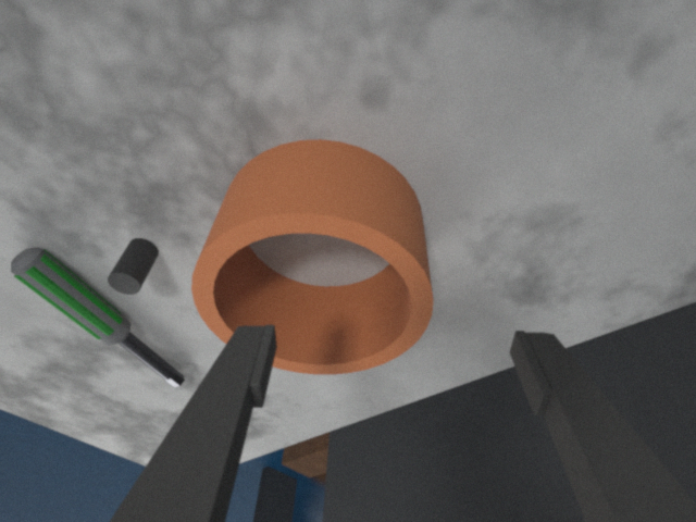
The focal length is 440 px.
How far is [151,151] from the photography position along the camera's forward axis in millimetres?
181

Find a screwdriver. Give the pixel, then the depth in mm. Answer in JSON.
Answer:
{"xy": [85, 307], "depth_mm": 230}

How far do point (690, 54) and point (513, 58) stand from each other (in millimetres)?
57

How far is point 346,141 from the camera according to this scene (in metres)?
0.174

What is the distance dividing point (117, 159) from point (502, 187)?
16.1 centimetres

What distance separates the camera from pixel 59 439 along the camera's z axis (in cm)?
224.7

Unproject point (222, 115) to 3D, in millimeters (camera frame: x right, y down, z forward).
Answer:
(-48, -56, 169)

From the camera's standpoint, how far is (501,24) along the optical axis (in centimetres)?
14.3

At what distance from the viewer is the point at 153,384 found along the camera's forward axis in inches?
12.11

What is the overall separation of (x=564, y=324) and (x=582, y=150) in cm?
11.0

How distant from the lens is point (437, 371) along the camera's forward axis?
0.281m

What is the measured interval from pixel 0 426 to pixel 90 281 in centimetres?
262.2

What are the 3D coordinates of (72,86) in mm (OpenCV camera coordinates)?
(-102, -65, 164)

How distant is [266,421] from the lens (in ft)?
1.107

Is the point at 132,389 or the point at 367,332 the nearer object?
the point at 367,332

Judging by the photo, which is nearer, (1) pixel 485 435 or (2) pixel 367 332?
(2) pixel 367 332

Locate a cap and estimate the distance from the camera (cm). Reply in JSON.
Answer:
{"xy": [133, 266], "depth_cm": 20.1}

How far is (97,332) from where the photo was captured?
0.785 feet

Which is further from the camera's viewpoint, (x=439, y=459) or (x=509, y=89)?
(x=439, y=459)
